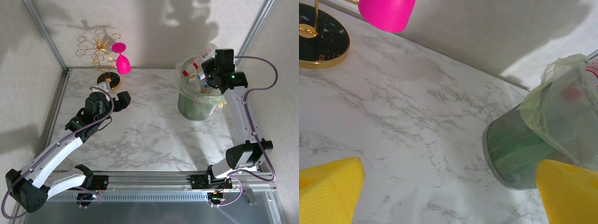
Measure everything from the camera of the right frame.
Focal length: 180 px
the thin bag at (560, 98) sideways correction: Right: 208 millimeters.
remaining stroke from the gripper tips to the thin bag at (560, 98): 245 millimeters.
